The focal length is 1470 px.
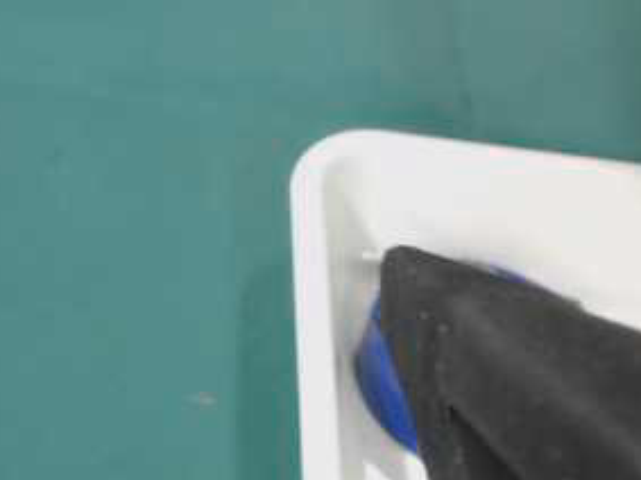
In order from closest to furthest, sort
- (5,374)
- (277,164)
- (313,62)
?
1. (5,374)
2. (277,164)
3. (313,62)

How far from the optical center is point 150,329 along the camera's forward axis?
460 mm

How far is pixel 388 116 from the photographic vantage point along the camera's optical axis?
556mm

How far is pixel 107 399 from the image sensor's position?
438 millimetres

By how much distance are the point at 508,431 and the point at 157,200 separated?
1.279 ft

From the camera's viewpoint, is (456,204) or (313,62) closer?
(456,204)

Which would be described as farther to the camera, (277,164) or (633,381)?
(277,164)

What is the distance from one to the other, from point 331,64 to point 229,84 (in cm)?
4.4

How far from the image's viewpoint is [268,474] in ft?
1.420

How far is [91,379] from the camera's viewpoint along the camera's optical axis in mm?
442

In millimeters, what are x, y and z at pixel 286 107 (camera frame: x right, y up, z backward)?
(-13, 49, -548)

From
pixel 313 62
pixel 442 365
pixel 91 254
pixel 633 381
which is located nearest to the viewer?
pixel 633 381

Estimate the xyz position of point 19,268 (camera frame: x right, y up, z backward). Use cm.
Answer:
(-9.6, -0.9, -46.5)

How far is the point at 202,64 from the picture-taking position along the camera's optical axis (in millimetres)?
554

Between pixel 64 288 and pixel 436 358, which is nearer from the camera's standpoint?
pixel 436 358

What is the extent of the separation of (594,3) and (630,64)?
40mm

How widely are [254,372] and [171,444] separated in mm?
40

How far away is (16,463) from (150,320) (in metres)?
0.070

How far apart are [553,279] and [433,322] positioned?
38.3 cm

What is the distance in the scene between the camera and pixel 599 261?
1.675ft

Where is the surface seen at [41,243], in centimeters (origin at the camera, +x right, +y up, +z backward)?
(-9.1, -0.1, -47.5)

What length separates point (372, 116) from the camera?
0.554 meters

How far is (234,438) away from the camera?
0.439m
